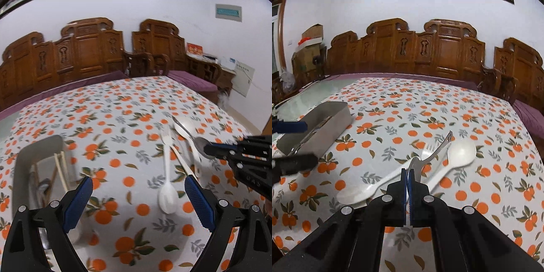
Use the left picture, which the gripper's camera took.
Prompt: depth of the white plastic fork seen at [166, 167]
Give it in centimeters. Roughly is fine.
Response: Estimated at 24cm.

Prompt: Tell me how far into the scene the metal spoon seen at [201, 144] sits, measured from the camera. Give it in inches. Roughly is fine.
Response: The depth is 7in.

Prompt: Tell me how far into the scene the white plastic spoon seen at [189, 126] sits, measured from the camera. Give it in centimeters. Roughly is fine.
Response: Its depth is about 31cm.

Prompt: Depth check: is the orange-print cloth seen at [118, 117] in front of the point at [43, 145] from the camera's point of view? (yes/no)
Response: no

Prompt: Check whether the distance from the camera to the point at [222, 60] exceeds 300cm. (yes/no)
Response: no

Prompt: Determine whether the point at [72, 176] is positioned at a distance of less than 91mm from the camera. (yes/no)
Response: no

